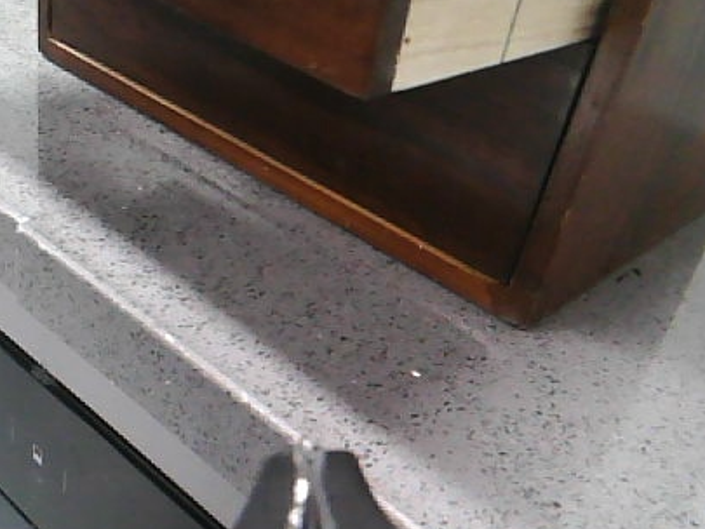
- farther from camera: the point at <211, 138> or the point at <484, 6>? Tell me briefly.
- The point at <211, 138> sits farther back.
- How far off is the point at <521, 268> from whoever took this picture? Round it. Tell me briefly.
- It's about 34 centimeters away.
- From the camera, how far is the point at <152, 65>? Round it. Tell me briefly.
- The depth is 46 centimeters.
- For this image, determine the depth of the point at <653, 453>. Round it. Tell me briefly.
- 30 centimeters.
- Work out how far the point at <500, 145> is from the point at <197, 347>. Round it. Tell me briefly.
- Just about 14 centimeters.
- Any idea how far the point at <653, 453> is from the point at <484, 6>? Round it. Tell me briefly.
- I get 16 centimeters.
